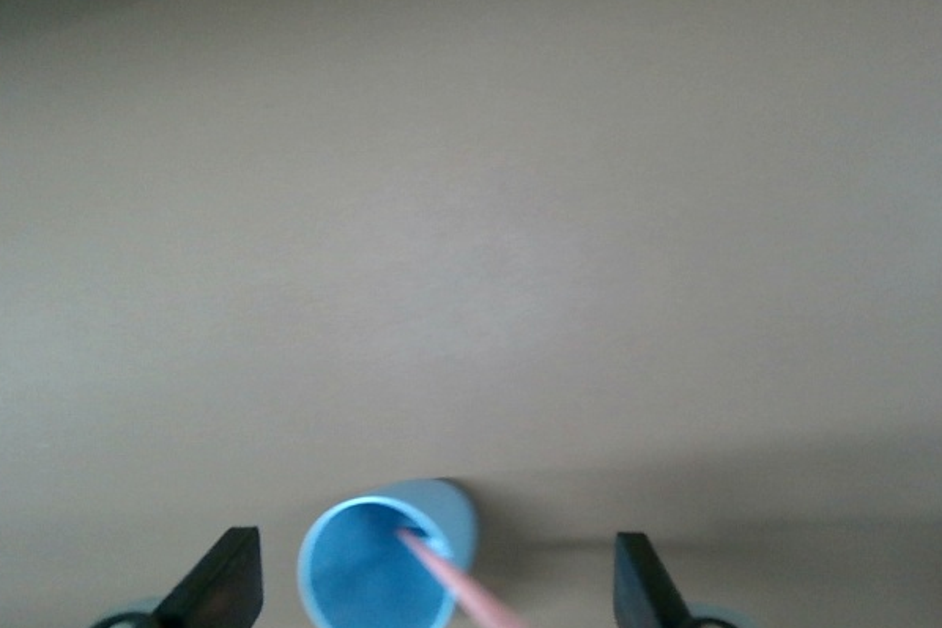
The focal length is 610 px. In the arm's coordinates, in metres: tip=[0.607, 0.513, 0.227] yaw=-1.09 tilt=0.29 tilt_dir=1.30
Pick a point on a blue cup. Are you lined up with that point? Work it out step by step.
Blue cup: at (370, 597)
Spot straight below the gripper: (541, 447)
Gap right in the picture ≈ -0.085 m
Gap up in the picture ≈ -0.072 m
Picture right, in the arm's axes = (cos(yaw), sin(yaw)) = (cos(-1.09), sin(-1.09)) = (0.462, -0.887)
Picture up, in the arm's axes = (-sin(yaw), cos(yaw)) = (0.887, 0.462)
Move = gap right × picture right + gap up × picture up = -0.085 × (0.462, -0.887) + (-0.072) × (0.887, 0.462) = (-0.103, 0.042) m
New position = tip + move = (0.607, 0.513) + (-0.103, 0.042) = (0.504, 0.555) m
Length of the move = √((-0.103)² + 0.042²) = 0.111 m
Lined up (within 0.02 m)? 0.111 ≥ 0.02, so no
